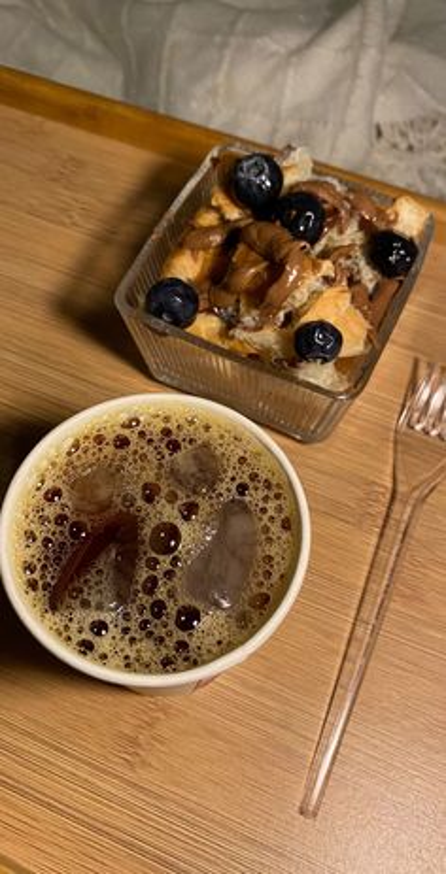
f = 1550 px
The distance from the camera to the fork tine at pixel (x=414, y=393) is 19 inches.
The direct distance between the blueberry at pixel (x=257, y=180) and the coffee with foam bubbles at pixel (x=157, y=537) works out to 5 inches.
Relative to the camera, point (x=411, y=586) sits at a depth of 17 inches.
